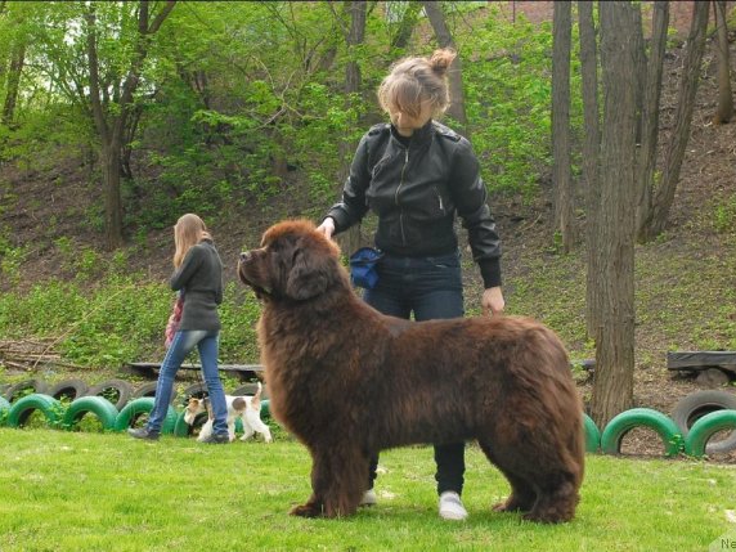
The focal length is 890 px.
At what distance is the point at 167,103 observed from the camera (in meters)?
22.5

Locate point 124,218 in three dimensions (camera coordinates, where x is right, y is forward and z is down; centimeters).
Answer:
(-664, 2420, -158)

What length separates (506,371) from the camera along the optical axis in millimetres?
4671

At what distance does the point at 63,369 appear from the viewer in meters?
15.1

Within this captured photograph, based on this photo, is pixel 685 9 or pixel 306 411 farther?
pixel 685 9

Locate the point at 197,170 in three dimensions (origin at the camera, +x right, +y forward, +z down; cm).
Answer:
(-450, 2343, -278)

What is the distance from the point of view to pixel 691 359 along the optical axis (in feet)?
34.5

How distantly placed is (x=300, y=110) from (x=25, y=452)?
11.7 metres

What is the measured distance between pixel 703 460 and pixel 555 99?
34.0 ft

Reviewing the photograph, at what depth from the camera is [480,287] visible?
53.9 ft

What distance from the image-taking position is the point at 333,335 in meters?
4.89

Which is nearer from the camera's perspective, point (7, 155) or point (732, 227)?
point (732, 227)

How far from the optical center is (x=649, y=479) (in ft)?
21.6

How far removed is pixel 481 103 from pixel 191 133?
7.96 metres

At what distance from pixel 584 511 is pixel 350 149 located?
1128 cm

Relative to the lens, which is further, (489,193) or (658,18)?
(489,193)

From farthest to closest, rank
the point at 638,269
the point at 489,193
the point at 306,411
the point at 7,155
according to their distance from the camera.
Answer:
the point at 7,155, the point at 489,193, the point at 638,269, the point at 306,411

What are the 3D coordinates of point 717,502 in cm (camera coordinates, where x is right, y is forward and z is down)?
(221, 561, 143)

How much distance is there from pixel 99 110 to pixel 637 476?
61.5ft

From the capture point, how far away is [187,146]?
23257mm

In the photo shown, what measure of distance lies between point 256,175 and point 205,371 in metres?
14.1

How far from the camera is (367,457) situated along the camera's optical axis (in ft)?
16.0

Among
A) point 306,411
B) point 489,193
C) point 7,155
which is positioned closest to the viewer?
point 306,411
